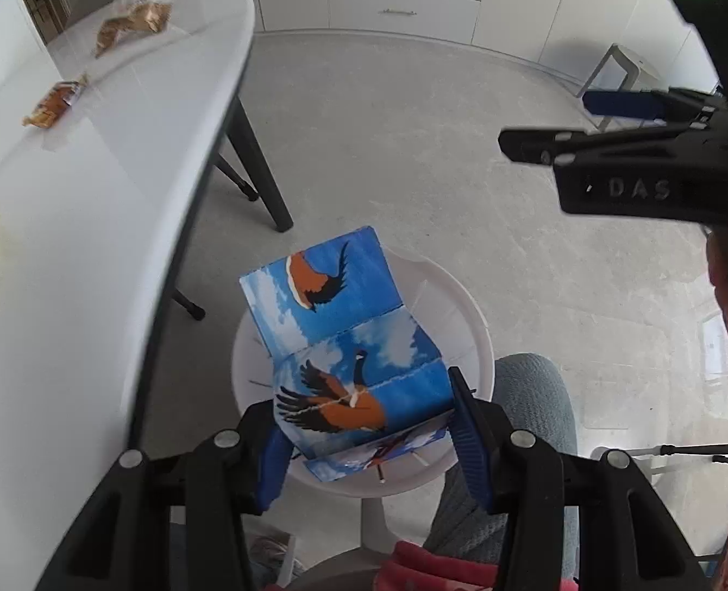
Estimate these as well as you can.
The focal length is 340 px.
**What depth does the camera see the point at (345, 366) at?
A: 19.1 centimetres B: 8.8 centimetres**
B

**What depth does the camera see the point at (346, 526) at?
A: 137.9 centimetres B: 68.3 centimetres**
B

**What depth does the camera see the point at (610, 391) at?
A: 38.0 centimetres B: 169.4 centimetres C: 80.3 centimetres**
C

**What depth does the camera see the point at (484, 260) at?
A: 94.4 centimetres B: 190.7 centimetres**
A

**What depth does the camera see the point at (372, 88) at?
A: 75.5 centimetres B: 124.2 centimetres C: 204.2 centimetres D: 45.9 centimetres**
B

**What depth does the camera see the point at (313, 81) at?
A: 127.0 centimetres B: 204.9 centimetres C: 78.8 centimetres D: 48.8 centimetres**
A

**How far does the point at (527, 224) lie from the point of view of this shot?
A: 62.8 centimetres B: 99.5 centimetres C: 39.7 centimetres**
B

**Distance between the point at (527, 224) and the point at (610, 391) please
A: 60.8 centimetres B: 124.5 centimetres C: 14.5 centimetres D: 29.7 centimetres**
A

